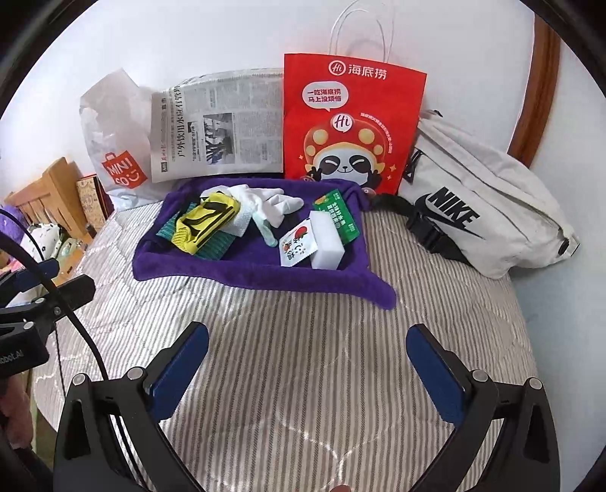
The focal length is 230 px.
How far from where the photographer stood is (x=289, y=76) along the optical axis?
288 mm

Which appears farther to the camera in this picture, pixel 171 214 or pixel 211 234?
pixel 171 214

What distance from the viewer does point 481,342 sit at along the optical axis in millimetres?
259

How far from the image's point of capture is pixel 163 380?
6.2cm

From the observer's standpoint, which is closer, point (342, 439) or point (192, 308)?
point (342, 439)

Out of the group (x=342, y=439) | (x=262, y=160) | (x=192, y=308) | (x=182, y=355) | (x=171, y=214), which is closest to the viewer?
(x=182, y=355)

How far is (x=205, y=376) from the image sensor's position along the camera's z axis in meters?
0.230

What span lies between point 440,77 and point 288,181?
15.58 inches

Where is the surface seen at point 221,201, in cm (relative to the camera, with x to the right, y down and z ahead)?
(-12.9, -8.4, 32.5)

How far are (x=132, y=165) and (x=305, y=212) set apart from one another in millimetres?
360

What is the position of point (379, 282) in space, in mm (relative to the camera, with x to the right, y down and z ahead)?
(93, 33, 290)

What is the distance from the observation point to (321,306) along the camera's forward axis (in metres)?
0.298

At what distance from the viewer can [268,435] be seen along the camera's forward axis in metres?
0.192

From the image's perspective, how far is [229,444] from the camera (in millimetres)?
179

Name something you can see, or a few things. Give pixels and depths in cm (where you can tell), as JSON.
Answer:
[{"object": "yellow mesh pouch", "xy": [204, 221]}, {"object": "white Miniso bag", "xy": [113, 151]}, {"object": "purple towel", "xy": [264, 276], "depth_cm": 29.6}, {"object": "pale Nike waist bag", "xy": [481, 211], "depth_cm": 29.4}, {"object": "folded newspaper", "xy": [215, 128], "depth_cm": 36.3}, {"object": "red paper bag", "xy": [352, 121], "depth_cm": 34.0}]

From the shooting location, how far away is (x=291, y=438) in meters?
0.191

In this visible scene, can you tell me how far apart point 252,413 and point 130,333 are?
209mm

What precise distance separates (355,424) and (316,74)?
18.83 inches
